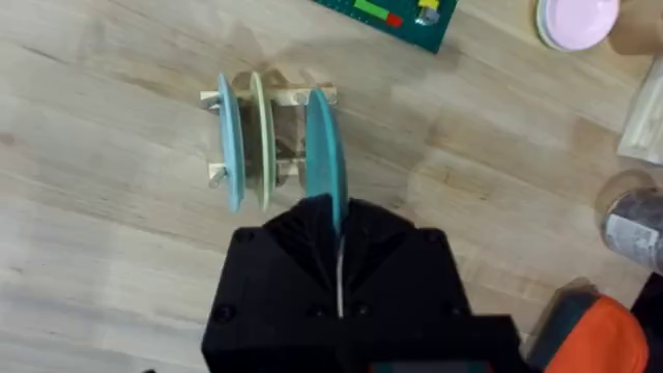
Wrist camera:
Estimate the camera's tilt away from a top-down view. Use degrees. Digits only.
18
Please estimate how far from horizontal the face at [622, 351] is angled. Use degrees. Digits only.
84
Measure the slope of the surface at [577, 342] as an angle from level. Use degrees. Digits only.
48
